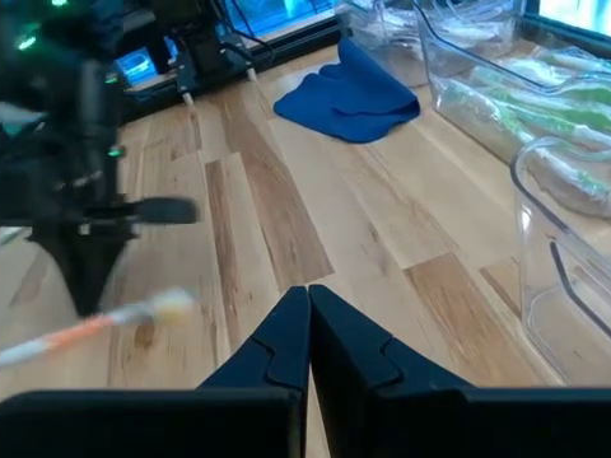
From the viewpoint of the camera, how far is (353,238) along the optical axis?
0.332 m

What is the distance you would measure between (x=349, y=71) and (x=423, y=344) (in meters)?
0.396

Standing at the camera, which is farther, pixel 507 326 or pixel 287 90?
pixel 287 90

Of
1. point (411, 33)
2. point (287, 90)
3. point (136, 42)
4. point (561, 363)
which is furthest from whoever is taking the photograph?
point (136, 42)

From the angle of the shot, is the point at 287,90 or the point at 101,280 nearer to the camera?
the point at 101,280

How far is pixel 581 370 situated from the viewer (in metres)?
0.222

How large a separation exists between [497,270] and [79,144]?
30.2cm

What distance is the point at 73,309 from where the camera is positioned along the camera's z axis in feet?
1.141

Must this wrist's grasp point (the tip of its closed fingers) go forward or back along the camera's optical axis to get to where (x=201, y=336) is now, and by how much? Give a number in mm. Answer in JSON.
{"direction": "forward", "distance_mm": 186}

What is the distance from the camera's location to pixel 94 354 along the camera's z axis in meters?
0.306

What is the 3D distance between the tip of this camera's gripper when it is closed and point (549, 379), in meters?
0.178

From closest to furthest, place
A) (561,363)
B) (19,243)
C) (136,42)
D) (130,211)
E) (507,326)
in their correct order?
1. (561,363)
2. (507,326)
3. (130,211)
4. (19,243)
5. (136,42)

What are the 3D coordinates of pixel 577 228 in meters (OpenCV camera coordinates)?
(0.181, 0.000, 0.289)

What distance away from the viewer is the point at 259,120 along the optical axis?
52.8 centimetres

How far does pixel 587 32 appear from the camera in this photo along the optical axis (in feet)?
1.429

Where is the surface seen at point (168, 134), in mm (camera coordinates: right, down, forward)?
(-193, -133, 567)

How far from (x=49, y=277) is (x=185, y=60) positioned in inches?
18.39

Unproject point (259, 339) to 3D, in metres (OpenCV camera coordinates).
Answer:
(-0.008, 0.019, 0.073)

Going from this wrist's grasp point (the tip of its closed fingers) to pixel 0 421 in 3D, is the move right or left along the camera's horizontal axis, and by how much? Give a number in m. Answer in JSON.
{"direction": "left", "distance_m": 0.028}

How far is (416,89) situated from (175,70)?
431 millimetres

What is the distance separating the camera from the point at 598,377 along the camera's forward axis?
21.8cm

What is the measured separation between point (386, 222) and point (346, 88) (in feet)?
0.812

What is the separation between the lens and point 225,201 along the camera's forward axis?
16.26 inches

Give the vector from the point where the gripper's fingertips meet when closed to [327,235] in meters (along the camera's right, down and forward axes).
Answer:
(0.015, -0.013, 0.232)

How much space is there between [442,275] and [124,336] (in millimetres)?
241

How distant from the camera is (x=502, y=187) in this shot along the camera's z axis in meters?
0.334

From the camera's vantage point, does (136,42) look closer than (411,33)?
No
